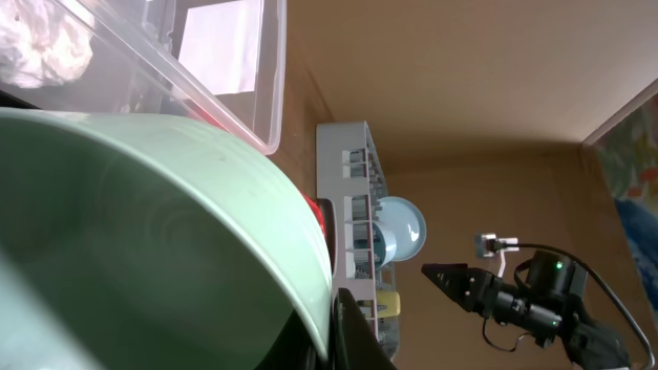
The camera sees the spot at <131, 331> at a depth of 4.7 inches.
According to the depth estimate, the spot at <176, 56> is 9.5 inches from the camera.
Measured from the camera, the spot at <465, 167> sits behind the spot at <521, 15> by 23.9 inches.
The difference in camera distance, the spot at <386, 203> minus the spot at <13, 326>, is 33.1 inches.
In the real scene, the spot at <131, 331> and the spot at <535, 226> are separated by 47.3 inches, point to point.
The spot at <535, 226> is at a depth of 42.2 inches.
